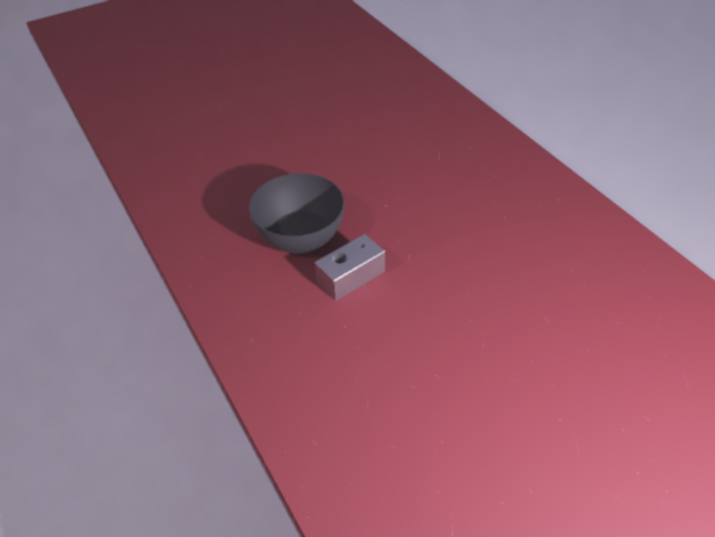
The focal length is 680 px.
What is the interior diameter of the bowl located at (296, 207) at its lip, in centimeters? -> About 13.5 cm
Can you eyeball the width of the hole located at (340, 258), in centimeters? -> About 2.1 cm
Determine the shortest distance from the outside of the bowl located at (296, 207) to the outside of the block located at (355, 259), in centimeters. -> About 2.8 cm
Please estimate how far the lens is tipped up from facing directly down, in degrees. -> About 43 degrees
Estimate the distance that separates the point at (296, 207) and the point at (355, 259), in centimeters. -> About 17.4 cm
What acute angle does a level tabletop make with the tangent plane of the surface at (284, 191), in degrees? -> About 71 degrees
